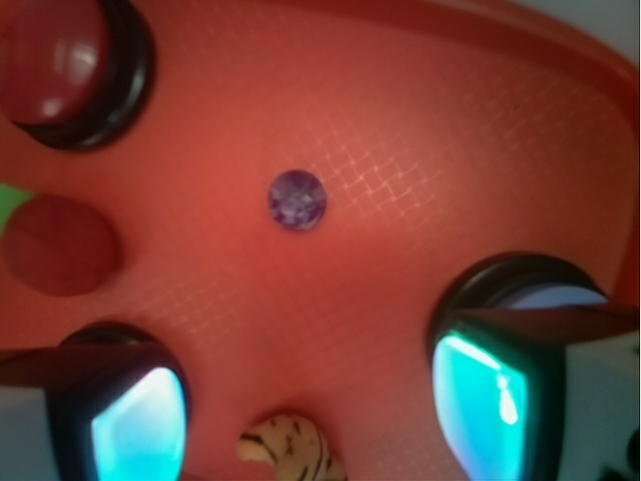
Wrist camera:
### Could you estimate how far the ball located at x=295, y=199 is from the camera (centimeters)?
Roughly 13.5 cm from the viewpoint.

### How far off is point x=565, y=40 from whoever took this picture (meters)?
It's about 0.128 m away.

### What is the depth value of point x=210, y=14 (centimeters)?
The depth is 15.7 cm.

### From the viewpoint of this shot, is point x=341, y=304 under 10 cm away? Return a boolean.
false

